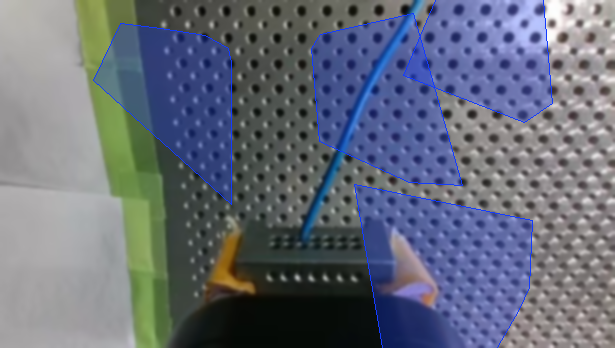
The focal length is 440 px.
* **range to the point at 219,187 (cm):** 40.6
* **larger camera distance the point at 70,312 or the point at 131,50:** point at 70,312
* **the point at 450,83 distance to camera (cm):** 35.4
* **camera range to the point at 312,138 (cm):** 38.1
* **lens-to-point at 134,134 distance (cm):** 39.3
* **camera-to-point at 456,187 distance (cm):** 38.7
